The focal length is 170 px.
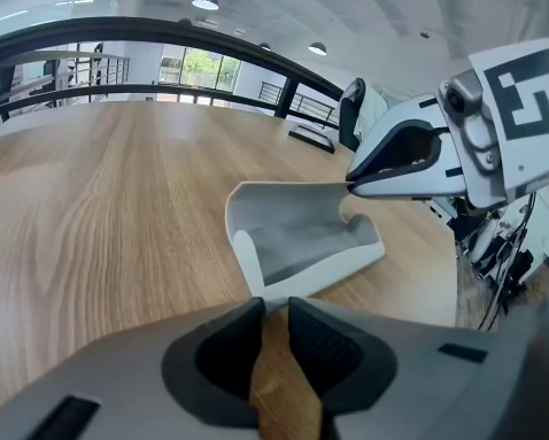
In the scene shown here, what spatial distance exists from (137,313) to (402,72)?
5.56m

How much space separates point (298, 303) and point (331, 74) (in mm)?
6208

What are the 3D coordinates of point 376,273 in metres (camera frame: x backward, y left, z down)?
(-0.170, -0.110, 0.059)

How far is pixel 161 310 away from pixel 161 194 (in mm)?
113

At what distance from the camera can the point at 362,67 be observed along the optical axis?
344.1 centimetres

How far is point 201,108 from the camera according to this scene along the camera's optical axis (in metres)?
0.44

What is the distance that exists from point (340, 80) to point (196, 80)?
16.016ft

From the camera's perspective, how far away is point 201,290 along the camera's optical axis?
106mm

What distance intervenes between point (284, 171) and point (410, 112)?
0.20 m

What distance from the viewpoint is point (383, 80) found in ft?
10.77

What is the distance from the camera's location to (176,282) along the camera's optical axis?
103 mm

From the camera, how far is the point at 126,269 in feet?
0.31

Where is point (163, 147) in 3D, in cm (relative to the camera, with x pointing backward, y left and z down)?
(-21.8, 16.5, -10.7)

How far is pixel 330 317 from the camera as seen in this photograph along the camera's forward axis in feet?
0.24

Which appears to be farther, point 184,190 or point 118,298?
point 184,190

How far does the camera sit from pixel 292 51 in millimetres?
4449

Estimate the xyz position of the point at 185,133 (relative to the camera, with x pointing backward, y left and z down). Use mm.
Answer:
(-275, 164, -158)

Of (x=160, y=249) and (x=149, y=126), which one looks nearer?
(x=160, y=249)

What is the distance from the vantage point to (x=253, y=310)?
3.69 inches

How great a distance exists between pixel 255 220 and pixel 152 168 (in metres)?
0.15

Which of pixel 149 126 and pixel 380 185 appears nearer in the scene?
pixel 380 185

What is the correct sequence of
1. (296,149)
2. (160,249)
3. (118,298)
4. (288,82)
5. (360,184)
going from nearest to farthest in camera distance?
(118,298) → (160,249) → (360,184) → (296,149) → (288,82)

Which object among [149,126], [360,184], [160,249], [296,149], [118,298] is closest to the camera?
[118,298]
